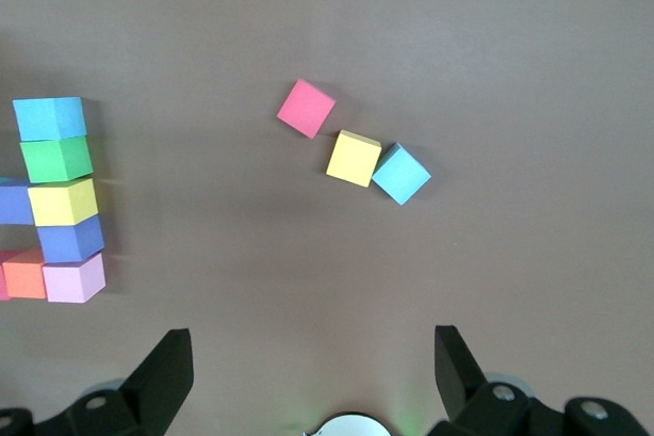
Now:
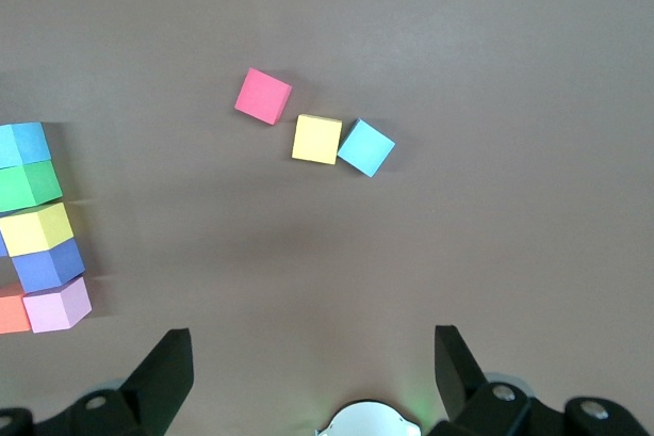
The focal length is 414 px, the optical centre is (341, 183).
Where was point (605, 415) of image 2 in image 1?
on the gripper
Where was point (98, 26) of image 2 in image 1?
[152, 11]
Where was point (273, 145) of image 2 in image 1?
[308, 157]
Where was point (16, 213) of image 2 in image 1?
[47, 185]
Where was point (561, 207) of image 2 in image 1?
[583, 260]
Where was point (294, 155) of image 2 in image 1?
[328, 171]
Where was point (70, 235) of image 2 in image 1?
[95, 211]
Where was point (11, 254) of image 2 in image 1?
[37, 223]
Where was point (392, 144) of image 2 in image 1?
[427, 175]
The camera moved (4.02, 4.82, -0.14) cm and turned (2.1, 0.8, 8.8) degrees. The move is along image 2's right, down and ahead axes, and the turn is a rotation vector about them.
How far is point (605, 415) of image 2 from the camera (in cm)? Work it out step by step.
In image 1: it moves with the camera, so can't triangulate
Depth ≈ 9.2 cm
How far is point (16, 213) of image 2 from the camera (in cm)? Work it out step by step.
In image 1: (47, 185)
Lens distortion: small
Corrected for the turn = (47, 185) rotated by (-2.1, -0.8, -8.8) degrees = (42, 246)
Shift in y = 246 − 213 = 33 px
Pixels from centre = 246 − 183 = 63 px
Depth = (focal length × move down − pixels from centre × move ahead) / shift = (414 × 4.82 − 63 × (-0.14)) / 33 = (1995.48 − (-8.82)) / 33 = 2004.3 / 33 = 60.7 cm
